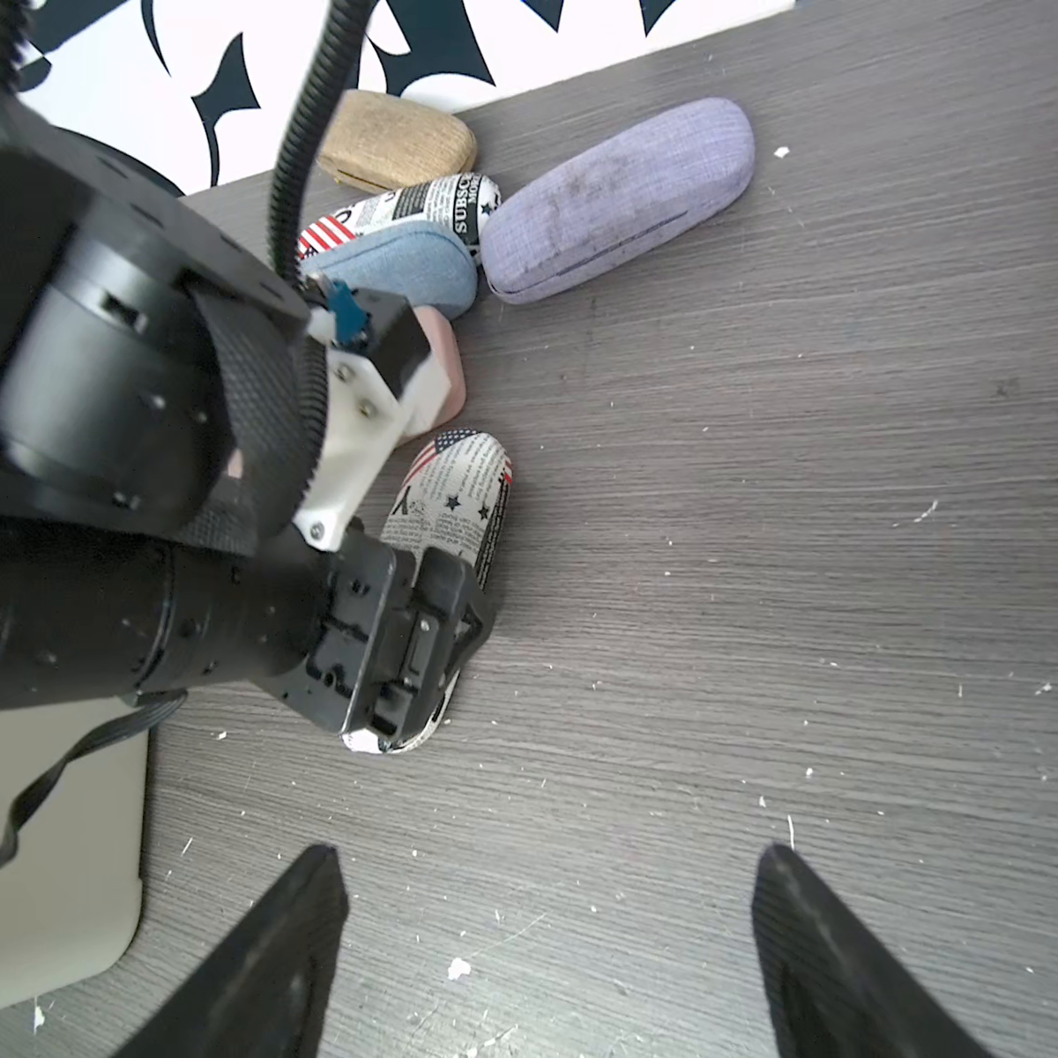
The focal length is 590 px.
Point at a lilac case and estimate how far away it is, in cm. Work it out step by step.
Location: (637, 189)
Edge pixels: (483, 268), (751, 132)
Span in pixels = sqrt((751 - 483)**2 + (268 - 132)**2) = 301 px
Actual span ~ 15.8 cm
Depth = focal length * actual span / span in pixels = 590 * 15.8 / 301 = 31.0 cm
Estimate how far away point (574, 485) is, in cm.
31.6
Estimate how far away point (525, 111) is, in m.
0.434
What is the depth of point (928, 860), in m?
0.211
